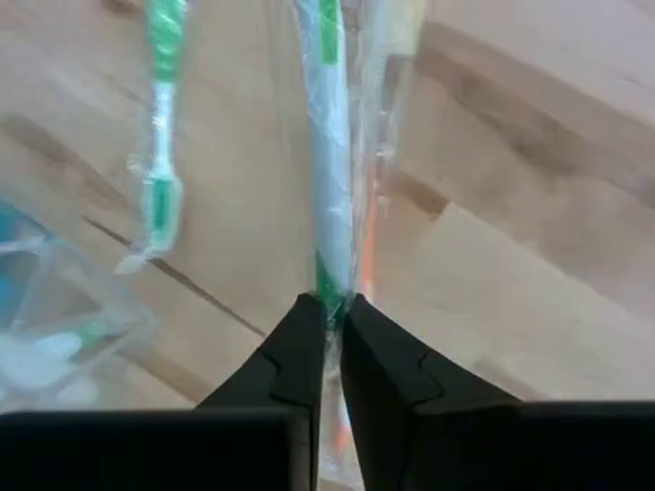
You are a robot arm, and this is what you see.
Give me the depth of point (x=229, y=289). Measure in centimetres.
approx. 18.4 centimetres
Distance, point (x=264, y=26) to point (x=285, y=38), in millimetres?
approx. 11 millimetres
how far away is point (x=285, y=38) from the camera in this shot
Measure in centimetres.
approx. 16.9 centimetres
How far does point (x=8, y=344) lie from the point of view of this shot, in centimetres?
approx. 18.6 centimetres
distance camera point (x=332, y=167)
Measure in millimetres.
approx. 114 millimetres
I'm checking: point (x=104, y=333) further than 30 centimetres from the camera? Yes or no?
no
